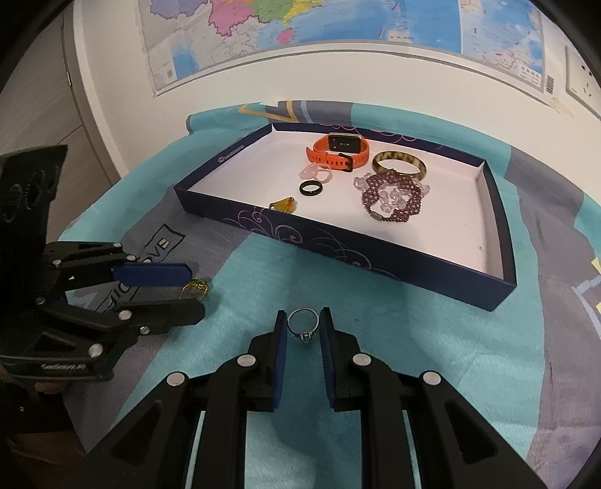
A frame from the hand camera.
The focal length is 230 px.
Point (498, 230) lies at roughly 0.134 m from the camera.
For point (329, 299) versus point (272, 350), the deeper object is point (329, 299).
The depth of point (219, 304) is 0.147 m.
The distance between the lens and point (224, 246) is 0.182 m.
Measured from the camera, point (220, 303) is 0.147 m away.
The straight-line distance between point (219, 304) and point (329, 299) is 0.073 m.
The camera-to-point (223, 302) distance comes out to 0.147 m.
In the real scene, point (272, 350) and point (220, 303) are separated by 0.076 m, point to point.
